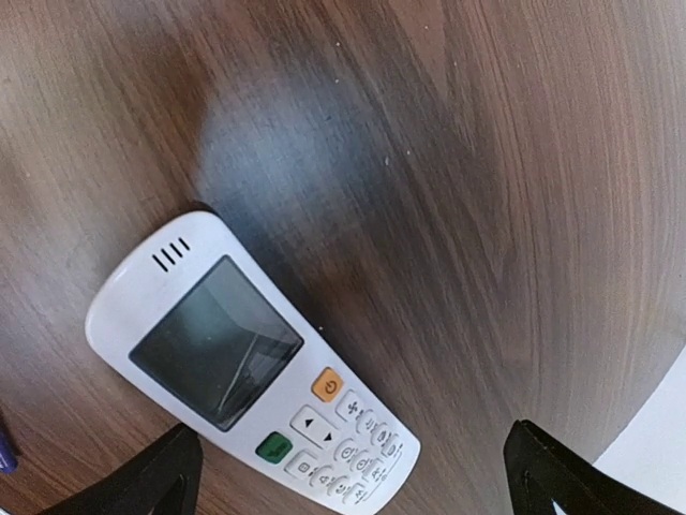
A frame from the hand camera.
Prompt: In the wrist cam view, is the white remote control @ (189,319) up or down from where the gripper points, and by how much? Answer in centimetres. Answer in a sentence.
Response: The white remote control is 3.7 cm up.

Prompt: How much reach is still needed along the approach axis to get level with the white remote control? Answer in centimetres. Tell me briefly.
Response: Approx. 1.0 cm.

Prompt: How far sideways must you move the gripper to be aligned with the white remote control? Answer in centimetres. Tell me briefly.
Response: 4.2 cm left, more or less.

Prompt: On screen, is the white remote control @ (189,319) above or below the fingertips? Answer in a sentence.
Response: The white remote control @ (189,319) appears above the fingertips in the camera image.

